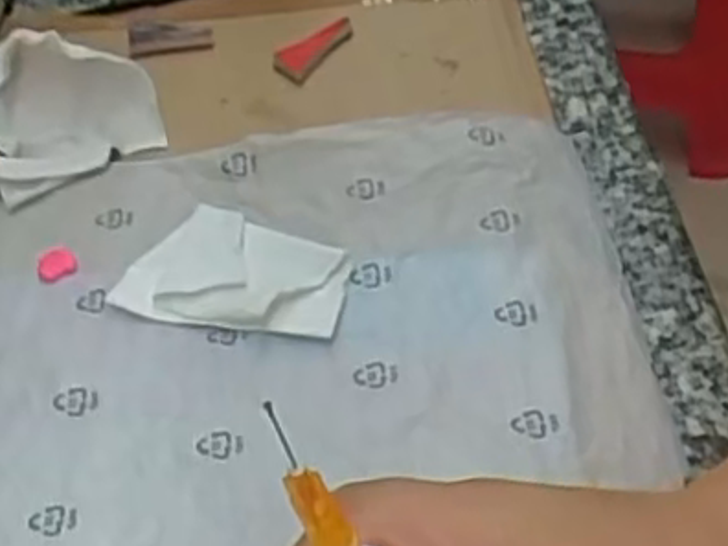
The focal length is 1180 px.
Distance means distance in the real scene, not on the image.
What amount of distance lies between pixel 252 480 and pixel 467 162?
134 mm

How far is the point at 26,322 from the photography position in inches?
13.99

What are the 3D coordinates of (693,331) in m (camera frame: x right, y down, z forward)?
(0.098, 0.017, 0.348)

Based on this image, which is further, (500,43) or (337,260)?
(500,43)

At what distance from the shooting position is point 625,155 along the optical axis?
1.350 feet

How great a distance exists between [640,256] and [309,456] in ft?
0.43

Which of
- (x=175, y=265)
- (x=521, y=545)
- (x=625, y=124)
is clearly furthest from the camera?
(x=625, y=124)

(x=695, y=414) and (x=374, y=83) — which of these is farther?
(x=374, y=83)

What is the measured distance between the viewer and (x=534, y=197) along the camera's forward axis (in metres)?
0.38

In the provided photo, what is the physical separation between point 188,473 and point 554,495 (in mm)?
130

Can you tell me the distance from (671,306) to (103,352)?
170 mm

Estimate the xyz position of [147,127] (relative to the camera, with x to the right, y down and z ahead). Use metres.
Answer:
(-0.076, -0.051, 0.414)

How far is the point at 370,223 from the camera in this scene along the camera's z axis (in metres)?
0.37

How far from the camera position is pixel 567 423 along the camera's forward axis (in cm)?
31.3

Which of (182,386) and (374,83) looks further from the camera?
(374,83)

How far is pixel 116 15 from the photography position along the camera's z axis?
48.8cm

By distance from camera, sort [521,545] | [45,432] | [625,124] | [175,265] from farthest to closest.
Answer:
1. [625,124]
2. [175,265]
3. [45,432]
4. [521,545]

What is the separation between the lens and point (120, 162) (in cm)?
40.5

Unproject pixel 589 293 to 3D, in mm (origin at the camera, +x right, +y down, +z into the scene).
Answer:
(67, 6, 348)

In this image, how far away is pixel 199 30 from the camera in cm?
46.8

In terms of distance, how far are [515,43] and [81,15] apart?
18.5cm

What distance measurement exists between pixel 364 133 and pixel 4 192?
0.12 m

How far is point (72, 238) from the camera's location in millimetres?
376
